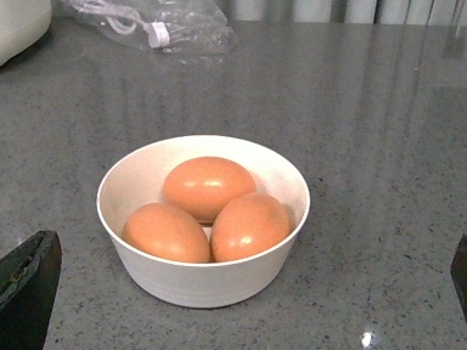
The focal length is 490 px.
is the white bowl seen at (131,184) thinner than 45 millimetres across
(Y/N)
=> N.
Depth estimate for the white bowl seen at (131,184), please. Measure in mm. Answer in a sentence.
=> In camera coordinates, the white bowl seen at (131,184) has a depth of 298 millimetres.
